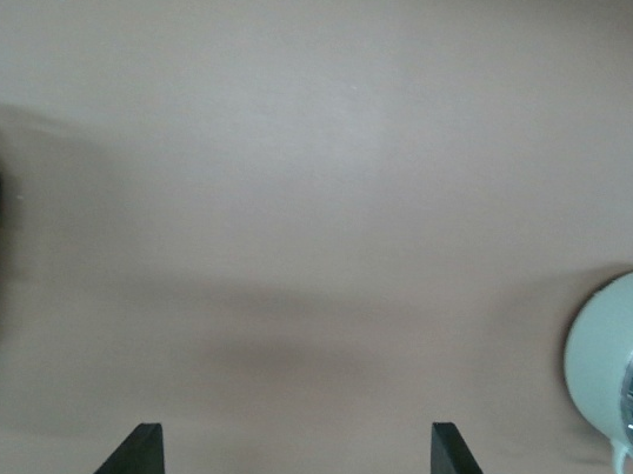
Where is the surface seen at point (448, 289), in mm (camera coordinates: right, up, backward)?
(176, -71, -600)

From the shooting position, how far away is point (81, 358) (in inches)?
23.59

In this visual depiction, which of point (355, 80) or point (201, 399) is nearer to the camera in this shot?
point (355, 80)

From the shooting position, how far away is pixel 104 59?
55.9cm

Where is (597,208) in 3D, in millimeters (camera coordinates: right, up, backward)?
(371, 37, -592)

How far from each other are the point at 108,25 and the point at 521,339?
0.66m

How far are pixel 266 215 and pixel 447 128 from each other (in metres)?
0.25

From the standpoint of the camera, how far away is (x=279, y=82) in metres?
0.57

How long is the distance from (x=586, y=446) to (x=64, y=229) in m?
0.78

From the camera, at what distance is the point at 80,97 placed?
0.56 meters

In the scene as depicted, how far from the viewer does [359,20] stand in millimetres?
560

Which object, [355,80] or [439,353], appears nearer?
[355,80]

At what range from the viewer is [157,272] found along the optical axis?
0.59 m

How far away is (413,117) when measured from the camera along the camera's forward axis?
57.4cm

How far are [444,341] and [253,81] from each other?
416 millimetres

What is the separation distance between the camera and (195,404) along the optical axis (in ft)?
2.00

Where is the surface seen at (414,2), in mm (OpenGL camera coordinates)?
(119, 282, -559)

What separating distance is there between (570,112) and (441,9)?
0.21 m

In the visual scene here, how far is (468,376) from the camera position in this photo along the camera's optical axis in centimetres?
61.4

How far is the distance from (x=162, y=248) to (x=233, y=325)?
5.27 inches
